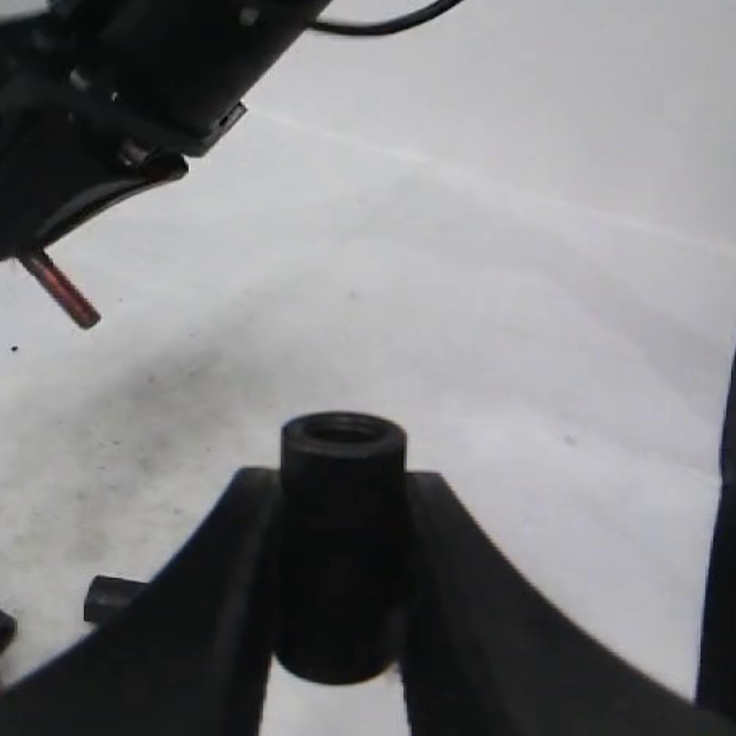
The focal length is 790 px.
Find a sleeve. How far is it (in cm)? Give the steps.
Pixel: (342, 581)
Opposite edges: (342, 683), (346, 412)
Span in pixels = √((346 - 342)² + (683 - 412)²) = 271 px
True span ≈ 3.6 cm
Depth = focal length · true span / span in pixels = 790 · 3.6 / 271 = 10.5 cm
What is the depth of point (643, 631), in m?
0.34
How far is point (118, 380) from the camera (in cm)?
44.1
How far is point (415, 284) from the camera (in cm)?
57.6
